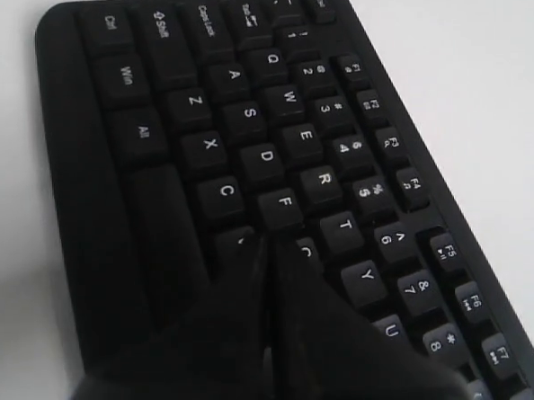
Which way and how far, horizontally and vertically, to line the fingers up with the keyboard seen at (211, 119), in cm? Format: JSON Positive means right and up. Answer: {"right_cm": -2.0, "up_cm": 3.2}
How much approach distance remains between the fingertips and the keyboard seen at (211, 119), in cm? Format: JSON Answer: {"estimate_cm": 6.3}
